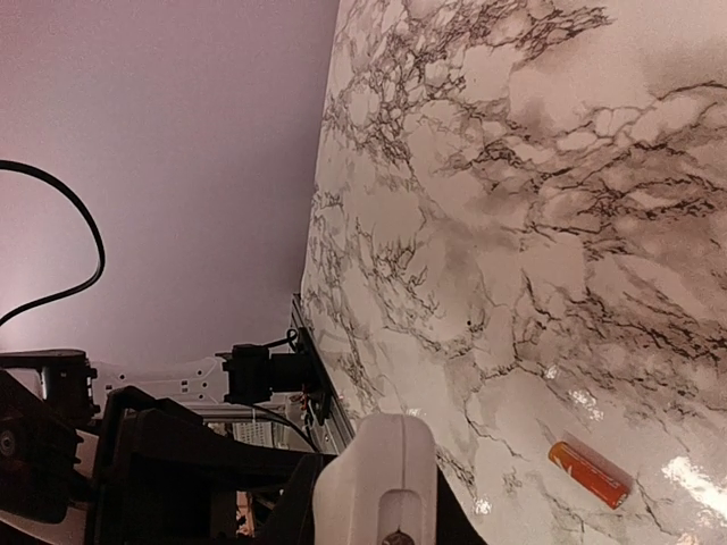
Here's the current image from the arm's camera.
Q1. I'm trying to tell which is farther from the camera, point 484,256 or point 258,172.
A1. point 258,172

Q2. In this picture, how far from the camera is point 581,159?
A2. about 15.2 cm

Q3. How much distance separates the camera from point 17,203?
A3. about 55.1 cm

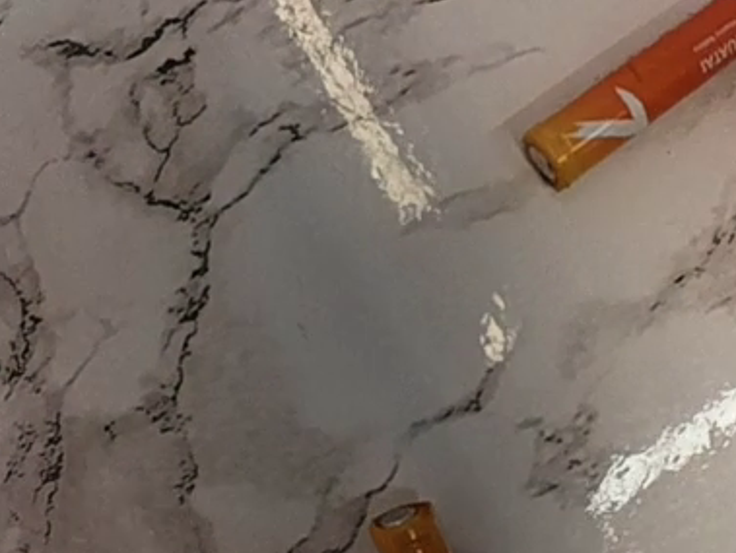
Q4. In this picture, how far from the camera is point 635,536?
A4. about 9.5 cm

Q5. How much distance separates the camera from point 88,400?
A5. about 10.4 cm

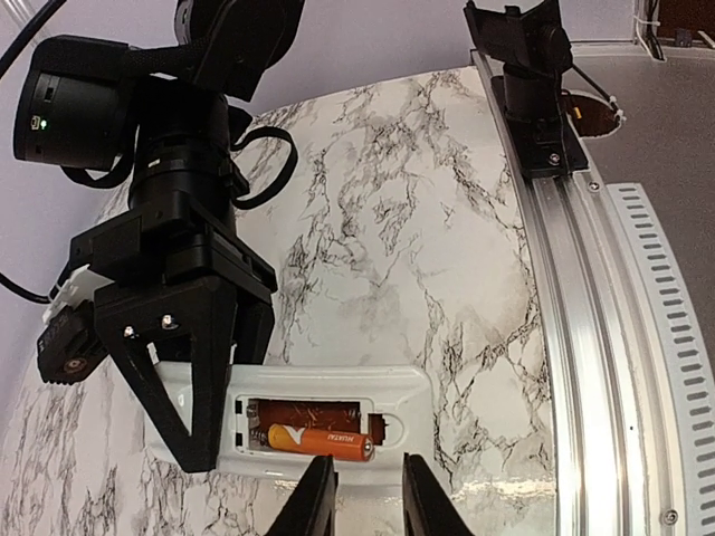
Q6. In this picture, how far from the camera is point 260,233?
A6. about 39.8 cm

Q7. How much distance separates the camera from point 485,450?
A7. about 21.6 cm

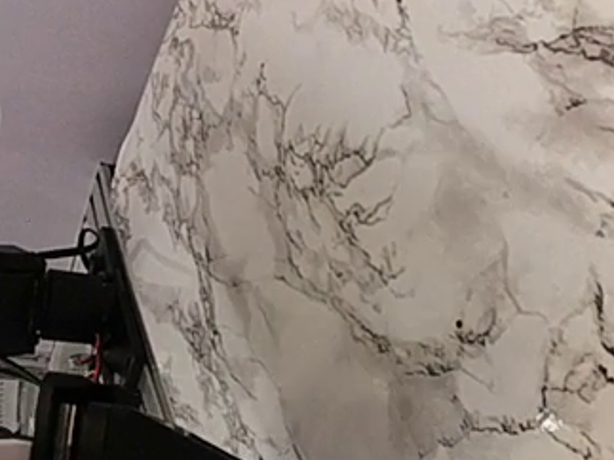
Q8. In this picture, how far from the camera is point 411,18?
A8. about 27.5 cm

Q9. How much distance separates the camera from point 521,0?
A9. about 22.0 cm

